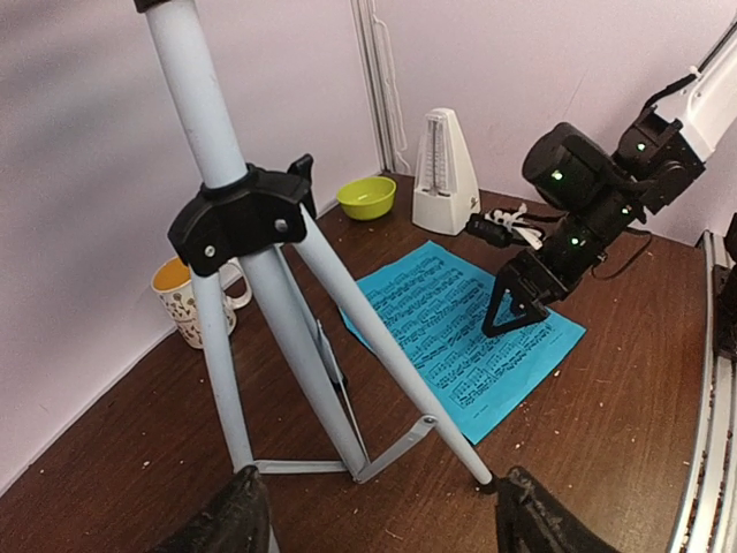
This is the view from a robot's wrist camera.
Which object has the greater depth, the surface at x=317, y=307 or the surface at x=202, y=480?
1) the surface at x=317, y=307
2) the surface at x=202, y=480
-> 1) the surface at x=317, y=307
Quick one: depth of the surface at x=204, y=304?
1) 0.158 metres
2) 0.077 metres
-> 1) 0.158 metres
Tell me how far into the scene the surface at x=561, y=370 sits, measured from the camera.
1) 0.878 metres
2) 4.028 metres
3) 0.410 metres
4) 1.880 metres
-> 3) 0.410 metres
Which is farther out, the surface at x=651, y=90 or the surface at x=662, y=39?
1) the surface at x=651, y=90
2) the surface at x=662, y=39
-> 1) the surface at x=651, y=90
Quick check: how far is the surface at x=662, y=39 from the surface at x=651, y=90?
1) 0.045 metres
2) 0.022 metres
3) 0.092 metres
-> 3) 0.092 metres
